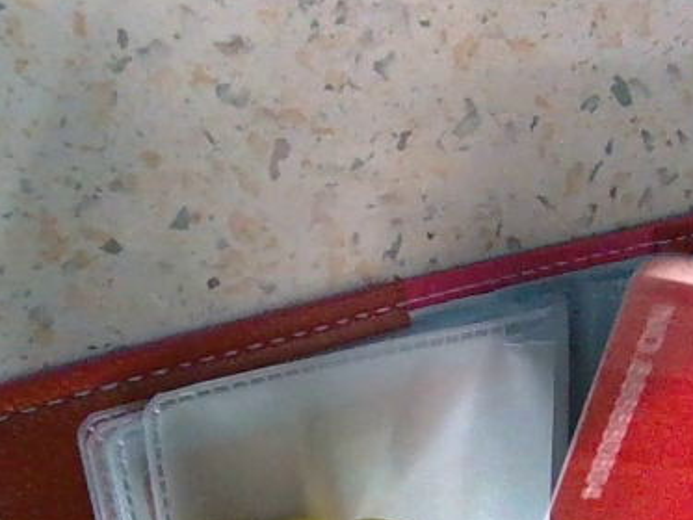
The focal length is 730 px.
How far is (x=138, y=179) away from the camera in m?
0.08

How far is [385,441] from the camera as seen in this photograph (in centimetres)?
9.5

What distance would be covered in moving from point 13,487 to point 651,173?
10.0cm

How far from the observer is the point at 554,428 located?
0.11 m

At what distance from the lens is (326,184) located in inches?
3.62

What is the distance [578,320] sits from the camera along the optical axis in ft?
0.35

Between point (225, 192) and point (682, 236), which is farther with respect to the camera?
point (682, 236)

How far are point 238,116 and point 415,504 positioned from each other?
5.6 cm

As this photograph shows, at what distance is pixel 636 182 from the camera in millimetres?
114

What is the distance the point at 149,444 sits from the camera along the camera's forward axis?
3.30 inches

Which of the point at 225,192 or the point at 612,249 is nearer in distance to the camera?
the point at 225,192

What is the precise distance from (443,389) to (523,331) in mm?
15

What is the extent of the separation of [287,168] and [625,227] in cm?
5.7

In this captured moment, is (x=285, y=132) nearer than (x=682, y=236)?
Yes

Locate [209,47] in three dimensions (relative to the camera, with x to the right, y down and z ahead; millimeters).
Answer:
(-16, -24, 83)

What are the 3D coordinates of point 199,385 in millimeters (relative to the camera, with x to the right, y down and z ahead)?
(-18, 15, 86)

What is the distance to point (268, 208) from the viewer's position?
0.293ft

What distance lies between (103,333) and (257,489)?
2.7 centimetres

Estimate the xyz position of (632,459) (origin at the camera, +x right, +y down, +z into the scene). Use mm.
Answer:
(38, 26, 95)

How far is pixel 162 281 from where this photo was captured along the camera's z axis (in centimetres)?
8.5
